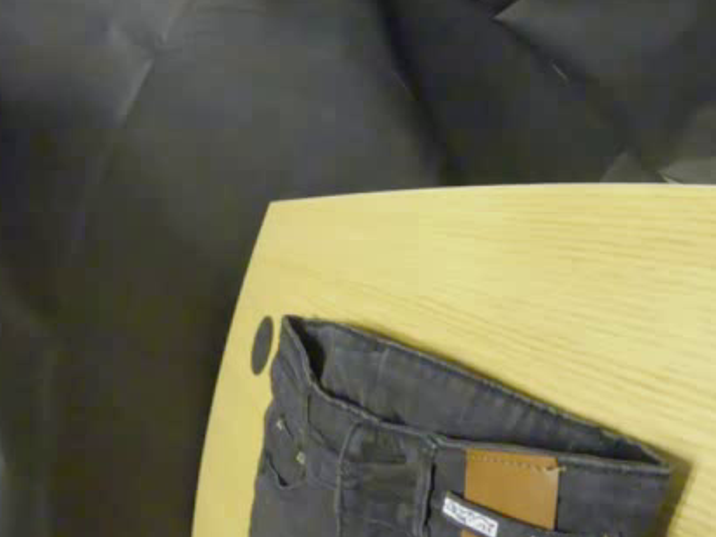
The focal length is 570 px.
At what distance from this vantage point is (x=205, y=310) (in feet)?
2.054

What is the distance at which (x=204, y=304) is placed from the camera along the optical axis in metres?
0.625

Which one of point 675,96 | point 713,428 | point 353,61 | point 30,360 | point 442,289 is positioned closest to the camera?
point 713,428

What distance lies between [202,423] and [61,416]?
17.6cm

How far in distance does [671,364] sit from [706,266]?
0.036m

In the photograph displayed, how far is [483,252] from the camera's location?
24.6cm

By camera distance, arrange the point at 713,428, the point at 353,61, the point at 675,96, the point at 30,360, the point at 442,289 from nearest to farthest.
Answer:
the point at 713,428, the point at 442,289, the point at 30,360, the point at 353,61, the point at 675,96

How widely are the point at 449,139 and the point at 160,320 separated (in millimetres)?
416

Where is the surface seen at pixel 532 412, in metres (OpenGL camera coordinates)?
(0.058, -0.054, -0.173)

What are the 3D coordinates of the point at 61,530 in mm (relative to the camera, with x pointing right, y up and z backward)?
(-389, -325, -540)

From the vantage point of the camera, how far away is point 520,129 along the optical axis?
73.5cm

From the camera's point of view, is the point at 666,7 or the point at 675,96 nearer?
the point at 666,7

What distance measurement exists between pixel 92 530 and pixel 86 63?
0.600 m

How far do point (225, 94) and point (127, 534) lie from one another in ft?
1.932

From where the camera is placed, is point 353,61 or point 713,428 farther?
point 353,61

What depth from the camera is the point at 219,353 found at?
636 mm

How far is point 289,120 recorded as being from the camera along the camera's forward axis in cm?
61.3

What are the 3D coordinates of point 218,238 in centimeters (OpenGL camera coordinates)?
(-16.1, 4.1, -62.3)

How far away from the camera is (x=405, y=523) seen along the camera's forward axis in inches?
8.11

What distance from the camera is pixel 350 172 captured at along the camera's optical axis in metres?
0.639

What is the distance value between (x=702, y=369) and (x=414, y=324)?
0.529 ft

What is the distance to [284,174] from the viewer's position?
0.630m

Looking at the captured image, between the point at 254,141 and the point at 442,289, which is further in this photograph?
the point at 254,141
